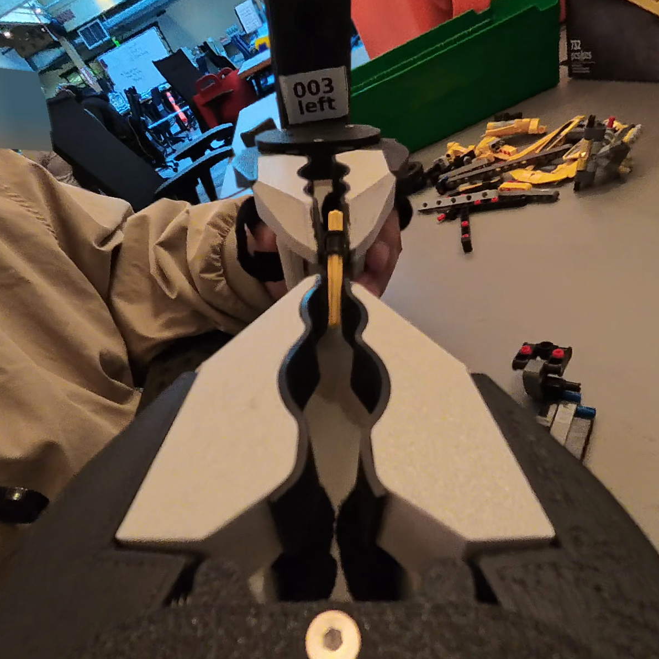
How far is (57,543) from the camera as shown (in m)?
0.064

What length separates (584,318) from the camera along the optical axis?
0.269 metres

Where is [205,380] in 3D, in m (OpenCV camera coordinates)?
(-0.026, 0.011, 0.094)

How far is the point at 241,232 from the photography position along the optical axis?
233 mm

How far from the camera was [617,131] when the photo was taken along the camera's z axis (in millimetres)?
378

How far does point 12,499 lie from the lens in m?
0.269

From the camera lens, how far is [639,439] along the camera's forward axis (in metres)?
0.200

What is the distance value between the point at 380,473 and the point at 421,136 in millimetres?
613

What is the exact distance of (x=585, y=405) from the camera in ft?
0.739

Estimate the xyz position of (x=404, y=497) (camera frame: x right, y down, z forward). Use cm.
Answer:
(1.2, 2.6, 6.9)

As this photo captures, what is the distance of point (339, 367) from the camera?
33.1 centimetres

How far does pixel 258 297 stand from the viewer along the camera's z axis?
36.9 cm

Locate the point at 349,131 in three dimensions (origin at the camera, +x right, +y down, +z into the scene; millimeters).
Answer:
(12, -113, 256)

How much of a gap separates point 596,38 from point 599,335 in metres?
0.454
